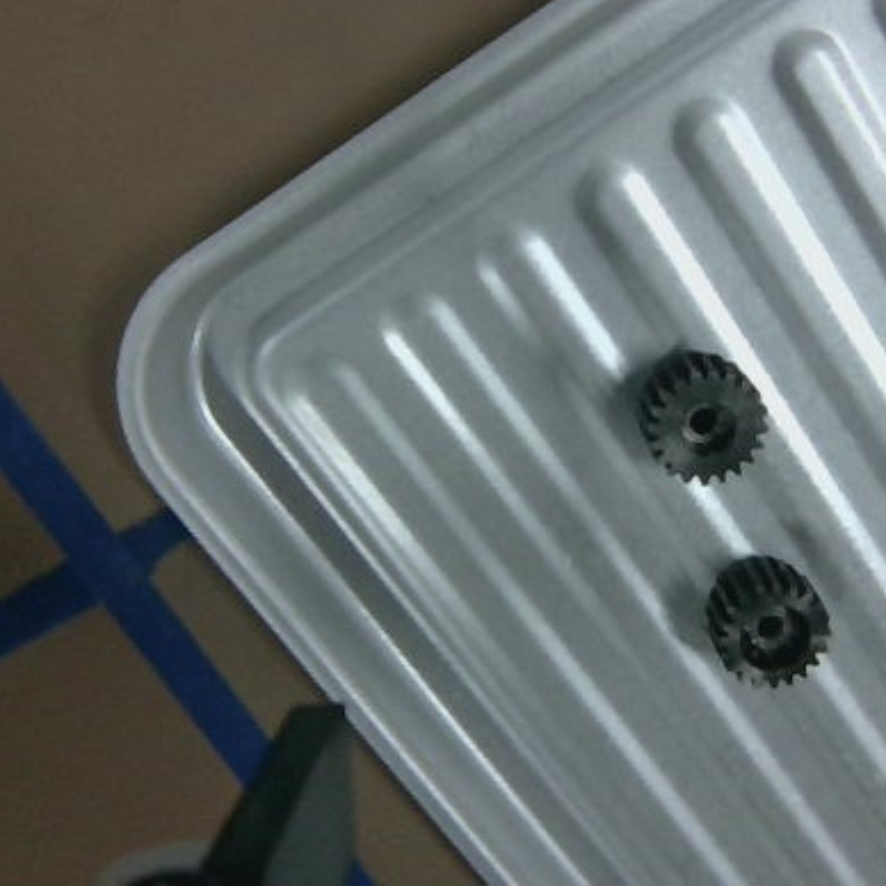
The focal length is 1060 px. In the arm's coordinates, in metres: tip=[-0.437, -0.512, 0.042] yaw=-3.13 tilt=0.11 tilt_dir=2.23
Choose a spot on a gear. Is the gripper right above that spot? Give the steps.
Gear: pixel (768, 617)
Where the gripper would land: (637, 610)
Offset right in the picture ~ 0.024 m
Offset up in the picture ~ 0.000 m
Picture right, in the arm's axes = (cos(yaw), sin(yaw)) = (cos(-3.13), sin(-3.13)) = (-1.000, -0.012)
Picture up, in the arm's axes = (-sin(yaw), cos(yaw)) = (0.012, -1.000)
Move = offset right * picture right + offset up * picture up = 0.024 * (-1.000, -0.012) + 0.000 * (0.012, -1.000) = (-0.024, 0.000) m
Target = tip + move = (-0.437, -0.512) + (-0.024, 0.000) = (-0.461, -0.512) m
Length of the move = sqrt((-0.024)**2 + 0.000**2) = 0.024 m
Lined up (within 0.02 m)? 0.024 >= 0.02, so no
